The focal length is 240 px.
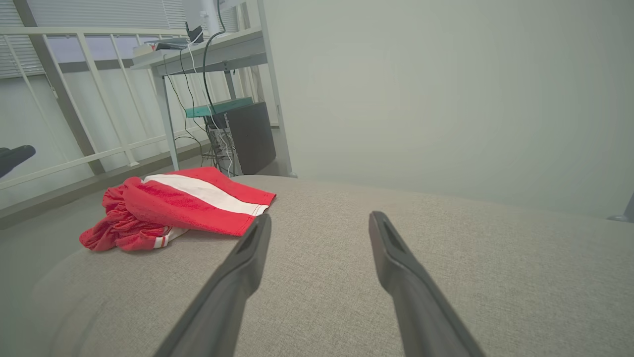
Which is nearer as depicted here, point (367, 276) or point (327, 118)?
point (367, 276)

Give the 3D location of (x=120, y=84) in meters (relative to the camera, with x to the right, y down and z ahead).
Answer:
(-1.694, -0.989, 2.047)

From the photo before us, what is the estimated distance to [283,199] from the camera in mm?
463

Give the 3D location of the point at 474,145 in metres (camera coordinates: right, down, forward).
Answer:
(0.397, -0.135, 0.606)

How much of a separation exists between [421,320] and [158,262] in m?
0.38

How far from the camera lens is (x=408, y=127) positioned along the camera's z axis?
2.207ft

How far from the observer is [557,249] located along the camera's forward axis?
10.34 inches

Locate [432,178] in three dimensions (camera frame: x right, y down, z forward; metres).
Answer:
(0.331, -0.060, 0.698)

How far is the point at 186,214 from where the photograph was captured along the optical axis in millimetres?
361

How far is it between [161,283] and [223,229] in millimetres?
100

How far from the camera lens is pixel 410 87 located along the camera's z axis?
24.71 inches

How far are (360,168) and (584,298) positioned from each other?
64.1 cm

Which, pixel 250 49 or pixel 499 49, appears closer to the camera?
pixel 499 49

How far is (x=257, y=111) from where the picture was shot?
1771 millimetres

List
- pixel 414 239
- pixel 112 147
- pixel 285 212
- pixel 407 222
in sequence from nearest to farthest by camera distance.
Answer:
pixel 414 239 < pixel 407 222 < pixel 285 212 < pixel 112 147

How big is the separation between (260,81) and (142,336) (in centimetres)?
353.4

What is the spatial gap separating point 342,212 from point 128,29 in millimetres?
2765

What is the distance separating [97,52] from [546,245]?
9.465 ft

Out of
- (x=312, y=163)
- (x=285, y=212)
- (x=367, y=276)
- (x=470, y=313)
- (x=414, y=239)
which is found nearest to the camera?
(x=470, y=313)

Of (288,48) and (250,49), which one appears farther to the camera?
(250,49)

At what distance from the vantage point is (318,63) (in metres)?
0.73

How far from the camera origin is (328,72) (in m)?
0.73

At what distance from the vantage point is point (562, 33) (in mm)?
439
